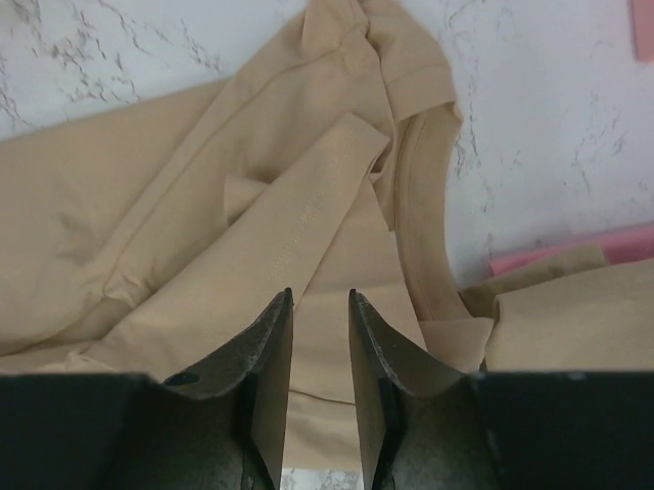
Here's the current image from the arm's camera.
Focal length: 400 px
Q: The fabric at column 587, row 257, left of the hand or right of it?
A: right
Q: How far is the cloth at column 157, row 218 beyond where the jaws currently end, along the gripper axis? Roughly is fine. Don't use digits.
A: ninety-one millimetres
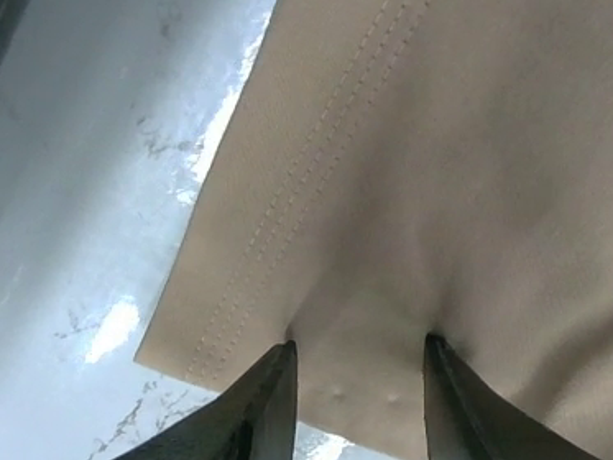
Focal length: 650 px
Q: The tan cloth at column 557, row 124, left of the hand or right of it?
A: right
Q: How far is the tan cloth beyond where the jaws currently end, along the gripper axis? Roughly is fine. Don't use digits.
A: twenty-two millimetres
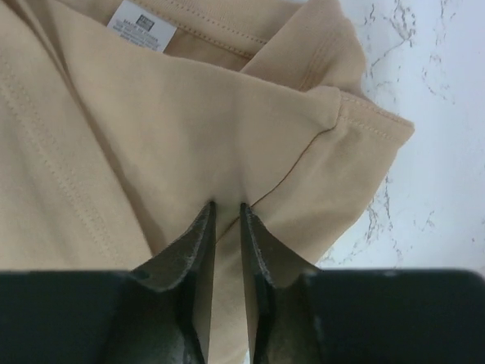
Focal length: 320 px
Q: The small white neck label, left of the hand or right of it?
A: left
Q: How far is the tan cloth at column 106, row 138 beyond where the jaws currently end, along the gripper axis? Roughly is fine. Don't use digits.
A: twenty-four millimetres
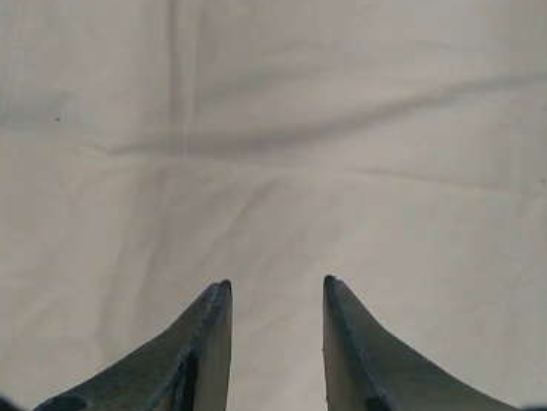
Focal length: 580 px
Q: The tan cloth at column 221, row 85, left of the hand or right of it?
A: left
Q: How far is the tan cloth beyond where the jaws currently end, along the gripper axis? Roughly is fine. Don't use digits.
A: one hundred eighty-nine millimetres
